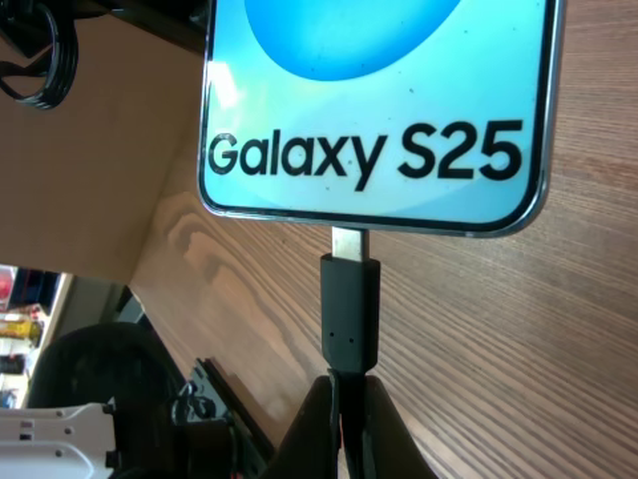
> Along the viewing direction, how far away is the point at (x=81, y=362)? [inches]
~38.2 inches
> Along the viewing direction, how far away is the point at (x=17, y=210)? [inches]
~31.1 inches
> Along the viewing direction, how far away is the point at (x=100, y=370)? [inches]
~38.8 inches
